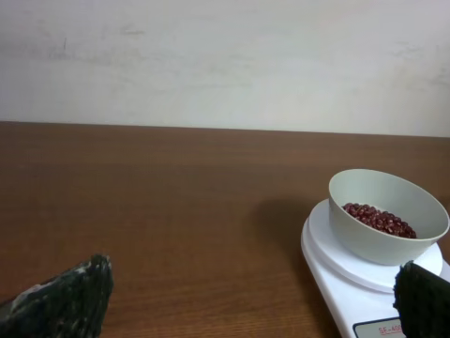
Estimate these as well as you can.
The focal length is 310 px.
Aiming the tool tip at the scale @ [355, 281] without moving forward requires 0.091 m to the right and 0.147 m down.
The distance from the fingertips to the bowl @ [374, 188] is 0.301 m.
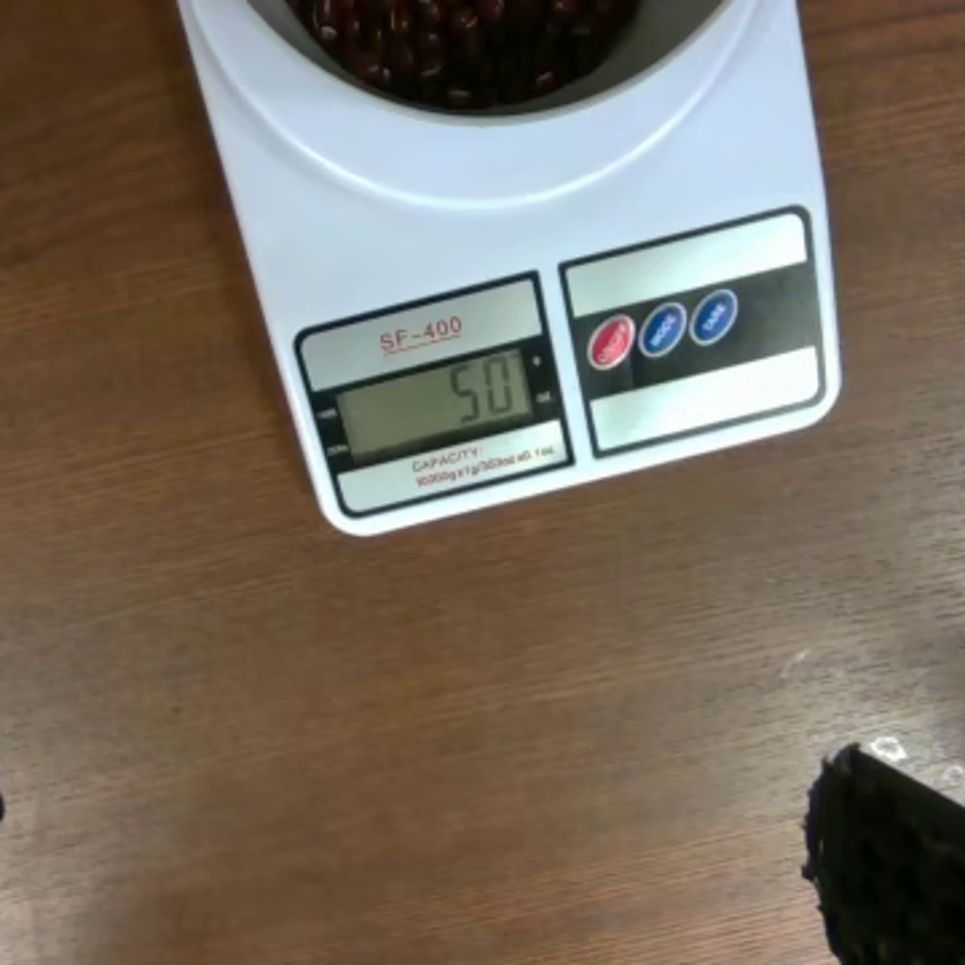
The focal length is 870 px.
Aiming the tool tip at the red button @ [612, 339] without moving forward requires 0.053 m to the right and 0.003 m up.
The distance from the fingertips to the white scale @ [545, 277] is 0.168 m.
